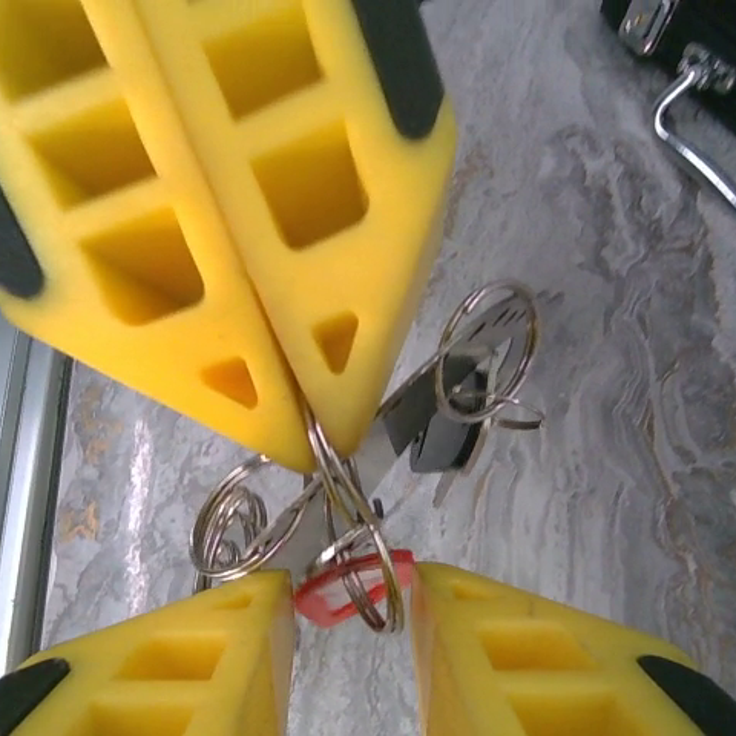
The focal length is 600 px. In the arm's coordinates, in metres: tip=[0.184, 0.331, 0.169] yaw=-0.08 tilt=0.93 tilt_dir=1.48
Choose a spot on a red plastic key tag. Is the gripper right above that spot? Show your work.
Red plastic key tag: at (322, 601)
Spot straight below the gripper: (353, 650)
Gap right in the image ≈ -0.005 m
Gap up in the image ≈ 0.002 m
Image right, in the arm's axes = (cos(yaw), sin(yaw)) = (cos(-0.08), sin(-0.08)) = (0.997, -0.080)
Image up, in the arm's axes = (-sin(yaw), cos(yaw)) = (0.080, 0.997)
Move = gap right × image right + gap up × image up = -0.005 × (0.997, -0.080) + 0.002 × (0.080, 0.997) = (-0.005, 0.002) m
New position = tip + move = (0.184, 0.331) + (-0.005, 0.002) = (0.179, 0.333) m
Distance to move = √((-0.005)² + 0.002²) = 0.005 m
Lined up (within 0.02 m)? 0.005 < 0.02, so yes
